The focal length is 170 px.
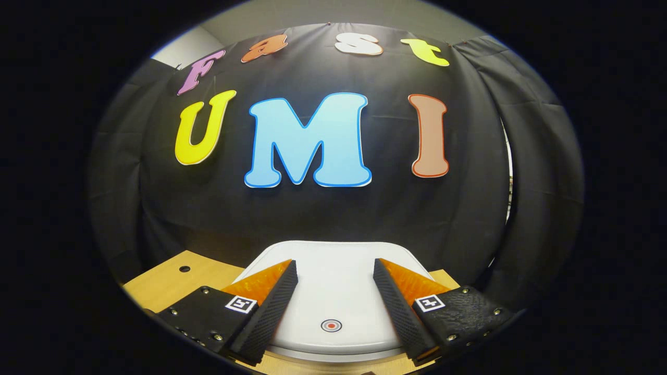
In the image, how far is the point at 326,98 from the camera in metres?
0.373

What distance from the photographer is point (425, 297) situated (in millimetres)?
67

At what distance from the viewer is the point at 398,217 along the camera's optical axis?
1.469ft

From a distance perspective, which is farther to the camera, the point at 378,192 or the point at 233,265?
the point at 233,265

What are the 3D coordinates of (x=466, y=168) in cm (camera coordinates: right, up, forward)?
(44.1, 9.3, 42.8)

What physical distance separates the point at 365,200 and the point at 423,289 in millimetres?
346

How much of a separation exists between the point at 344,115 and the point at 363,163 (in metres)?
0.149

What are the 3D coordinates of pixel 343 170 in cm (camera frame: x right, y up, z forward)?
(1.8, 6.0, 39.0)

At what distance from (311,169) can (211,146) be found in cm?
32.9

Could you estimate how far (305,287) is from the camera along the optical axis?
13.4 cm

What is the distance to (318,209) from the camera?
0.426 metres

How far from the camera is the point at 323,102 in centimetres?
37.4

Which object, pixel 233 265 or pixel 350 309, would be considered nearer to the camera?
pixel 350 309

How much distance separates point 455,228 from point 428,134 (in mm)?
378

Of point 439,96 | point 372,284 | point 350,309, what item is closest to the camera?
point 350,309

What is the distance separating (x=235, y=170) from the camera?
1.342 feet

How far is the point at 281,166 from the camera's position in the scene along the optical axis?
399 mm

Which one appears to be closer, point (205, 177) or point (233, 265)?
point (205, 177)

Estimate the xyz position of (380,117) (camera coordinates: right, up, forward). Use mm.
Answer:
(117, 224, 386)

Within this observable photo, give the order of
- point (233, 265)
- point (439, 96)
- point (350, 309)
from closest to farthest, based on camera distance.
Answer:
point (350, 309), point (439, 96), point (233, 265)

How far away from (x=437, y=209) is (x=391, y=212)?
0.554 feet

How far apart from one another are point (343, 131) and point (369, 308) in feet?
1.276

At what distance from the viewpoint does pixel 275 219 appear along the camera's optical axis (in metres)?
0.434
